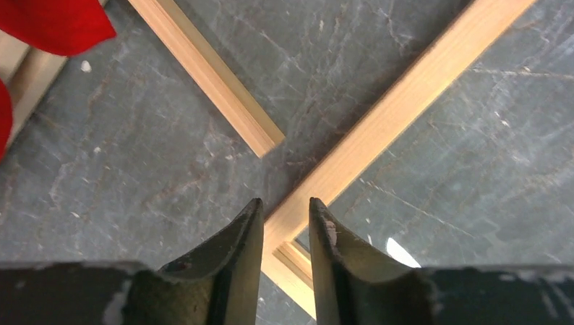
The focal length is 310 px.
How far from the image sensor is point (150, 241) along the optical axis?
0.738 feet

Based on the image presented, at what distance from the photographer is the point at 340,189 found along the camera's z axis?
16.4 cm

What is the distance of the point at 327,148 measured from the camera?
178 mm

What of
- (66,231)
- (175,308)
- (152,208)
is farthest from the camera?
(66,231)

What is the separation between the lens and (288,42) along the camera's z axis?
169 millimetres

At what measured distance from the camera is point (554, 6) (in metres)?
0.138

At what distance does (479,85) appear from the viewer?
152 millimetres

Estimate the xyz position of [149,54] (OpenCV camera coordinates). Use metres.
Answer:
(-0.084, -0.065, 0.190)

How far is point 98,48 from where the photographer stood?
0.197m

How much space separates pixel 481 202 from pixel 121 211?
0.231 meters

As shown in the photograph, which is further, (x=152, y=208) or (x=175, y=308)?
(x=152, y=208)

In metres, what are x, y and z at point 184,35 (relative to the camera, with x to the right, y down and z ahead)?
(-0.056, -0.069, 0.170)

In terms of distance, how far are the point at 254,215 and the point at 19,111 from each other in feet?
0.662

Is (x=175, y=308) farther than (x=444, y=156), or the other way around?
(x=444, y=156)

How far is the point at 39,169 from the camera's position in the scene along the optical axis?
0.233m

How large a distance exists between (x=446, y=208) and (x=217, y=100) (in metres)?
0.140

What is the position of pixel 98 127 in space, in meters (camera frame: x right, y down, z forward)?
(-0.127, -0.024, 0.212)

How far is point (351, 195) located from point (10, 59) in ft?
0.723

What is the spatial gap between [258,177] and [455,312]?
16.6cm

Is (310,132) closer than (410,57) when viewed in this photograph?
No

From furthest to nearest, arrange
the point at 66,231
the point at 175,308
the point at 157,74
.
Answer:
the point at 66,231
the point at 157,74
the point at 175,308

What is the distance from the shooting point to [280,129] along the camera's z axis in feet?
0.597

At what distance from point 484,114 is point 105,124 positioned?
22.7cm
